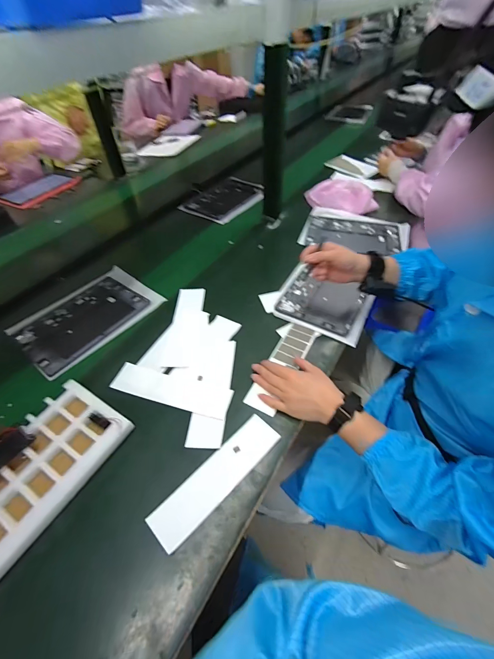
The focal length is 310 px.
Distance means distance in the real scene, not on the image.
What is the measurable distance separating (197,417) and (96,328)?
1.040ft

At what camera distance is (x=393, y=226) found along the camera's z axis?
86.5 cm

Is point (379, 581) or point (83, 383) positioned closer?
point (83, 383)

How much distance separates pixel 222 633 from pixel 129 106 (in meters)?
1.988

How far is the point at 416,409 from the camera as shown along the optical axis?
1.818ft

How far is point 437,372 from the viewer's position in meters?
0.478

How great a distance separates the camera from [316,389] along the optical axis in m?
0.501

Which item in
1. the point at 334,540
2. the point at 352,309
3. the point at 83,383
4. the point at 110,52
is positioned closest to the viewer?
the point at 83,383

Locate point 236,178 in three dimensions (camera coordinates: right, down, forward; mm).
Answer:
(-39, -557, 1129)

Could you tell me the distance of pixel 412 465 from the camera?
1.364 ft

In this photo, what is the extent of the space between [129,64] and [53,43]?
0.306 meters

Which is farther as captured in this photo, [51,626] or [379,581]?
[379,581]

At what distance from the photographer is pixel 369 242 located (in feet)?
2.759

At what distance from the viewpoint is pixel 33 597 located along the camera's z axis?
366mm

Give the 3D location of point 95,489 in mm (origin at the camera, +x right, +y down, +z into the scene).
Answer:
(-221, 233, 446)

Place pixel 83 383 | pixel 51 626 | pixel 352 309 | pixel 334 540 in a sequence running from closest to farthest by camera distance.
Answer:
pixel 51 626, pixel 83 383, pixel 352 309, pixel 334 540

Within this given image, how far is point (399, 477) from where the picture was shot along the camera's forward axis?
0.419 m

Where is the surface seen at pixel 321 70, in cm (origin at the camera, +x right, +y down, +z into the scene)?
(49.2, -170.6, 201.8)

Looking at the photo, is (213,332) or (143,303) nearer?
(213,332)

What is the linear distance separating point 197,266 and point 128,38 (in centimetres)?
138.0

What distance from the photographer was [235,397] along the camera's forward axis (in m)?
0.537

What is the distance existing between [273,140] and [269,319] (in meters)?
0.465

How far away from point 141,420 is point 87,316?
0.312 metres
